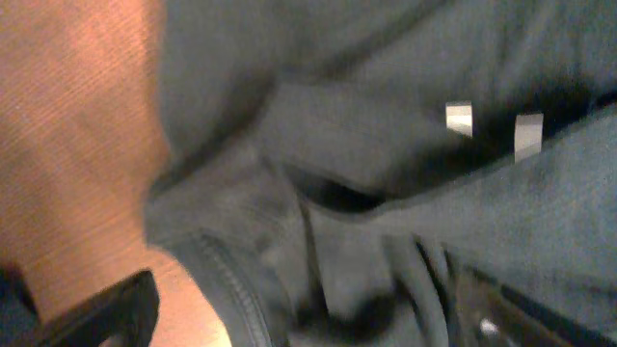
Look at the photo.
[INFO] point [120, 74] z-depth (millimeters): 168
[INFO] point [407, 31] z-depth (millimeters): 146
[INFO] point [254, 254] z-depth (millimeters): 177
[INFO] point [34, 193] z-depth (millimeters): 187
